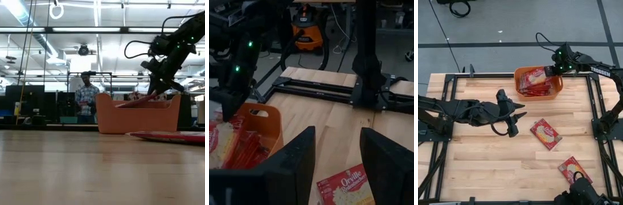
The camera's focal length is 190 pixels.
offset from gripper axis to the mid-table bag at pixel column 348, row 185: 4.7 cm to the right / 27.2 cm down
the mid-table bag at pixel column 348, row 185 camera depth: 43.3 cm
